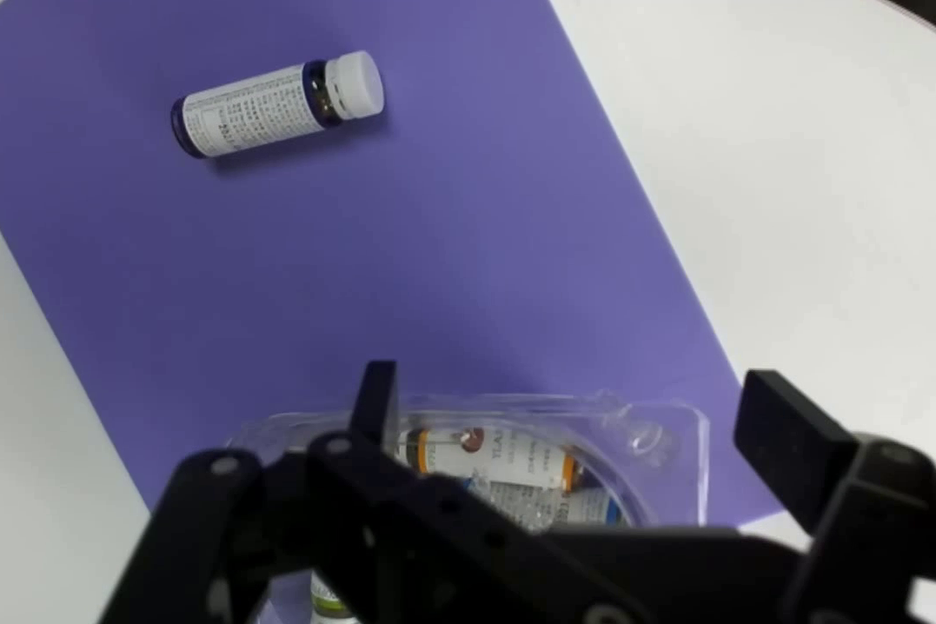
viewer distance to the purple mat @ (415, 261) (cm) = 25.3
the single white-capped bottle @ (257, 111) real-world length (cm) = 8.1
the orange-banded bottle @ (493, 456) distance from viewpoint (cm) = 23.1
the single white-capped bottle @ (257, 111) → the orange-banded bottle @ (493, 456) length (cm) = 15.2
